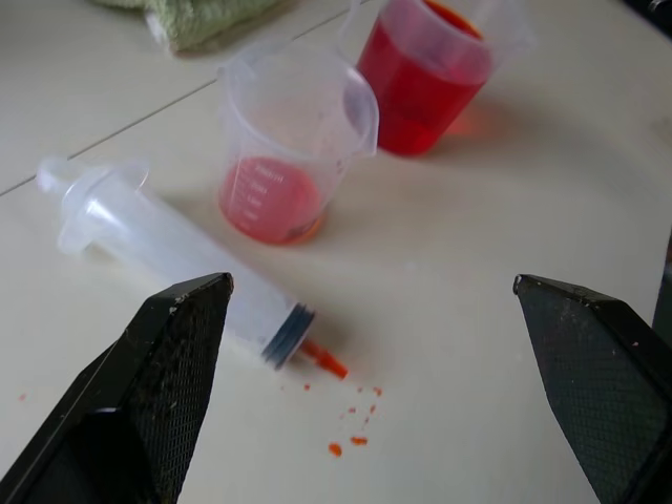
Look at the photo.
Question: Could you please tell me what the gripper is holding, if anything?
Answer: The gripper isn't holding anything; its jaws are open and empty.

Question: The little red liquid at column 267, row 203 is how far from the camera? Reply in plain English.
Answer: It's about 8.7 inches away.

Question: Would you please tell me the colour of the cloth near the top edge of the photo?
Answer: The cloth is green.

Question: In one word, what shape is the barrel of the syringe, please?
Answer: Cylindrical

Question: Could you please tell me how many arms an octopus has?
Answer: An octopus has eight arms.

